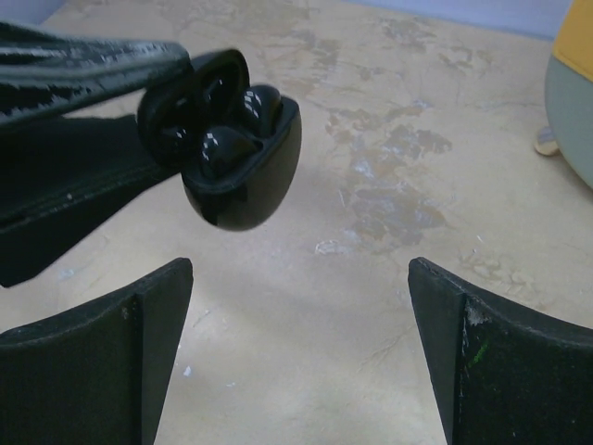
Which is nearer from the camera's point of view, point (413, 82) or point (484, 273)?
point (484, 273)

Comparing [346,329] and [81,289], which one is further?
[81,289]

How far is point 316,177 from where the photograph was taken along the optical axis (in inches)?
13.89

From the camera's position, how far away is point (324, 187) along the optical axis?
34.7cm

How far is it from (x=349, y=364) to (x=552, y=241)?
0.196 metres

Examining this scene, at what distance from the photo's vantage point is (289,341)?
285mm

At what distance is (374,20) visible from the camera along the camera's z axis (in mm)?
452

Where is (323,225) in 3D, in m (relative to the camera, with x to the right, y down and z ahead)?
(0.019, -0.001, 0.328)

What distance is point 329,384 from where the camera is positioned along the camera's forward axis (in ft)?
0.881

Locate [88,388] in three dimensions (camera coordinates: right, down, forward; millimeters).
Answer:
(-47, 35, 78)

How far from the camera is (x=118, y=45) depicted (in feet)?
0.335

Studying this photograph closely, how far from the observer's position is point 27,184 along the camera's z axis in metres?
0.105

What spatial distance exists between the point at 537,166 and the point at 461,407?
30.8 cm

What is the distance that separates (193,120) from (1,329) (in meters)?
0.333

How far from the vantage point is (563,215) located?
1.008ft

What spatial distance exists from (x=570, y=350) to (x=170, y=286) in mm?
113

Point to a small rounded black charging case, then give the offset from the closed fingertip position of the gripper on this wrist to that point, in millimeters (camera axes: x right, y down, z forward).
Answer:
(243, 190), offset (-16, -26, -47)

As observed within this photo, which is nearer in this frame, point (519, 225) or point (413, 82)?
point (519, 225)
